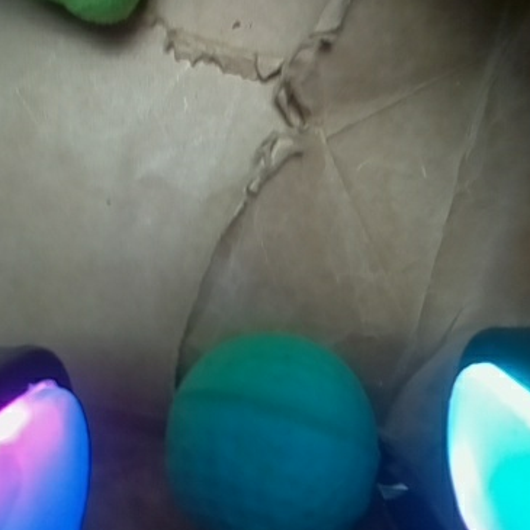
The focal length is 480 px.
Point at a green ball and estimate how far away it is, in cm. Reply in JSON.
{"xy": [272, 427], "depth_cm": 7.9}
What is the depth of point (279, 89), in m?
0.113
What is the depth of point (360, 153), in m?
0.117
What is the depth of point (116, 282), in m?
0.111
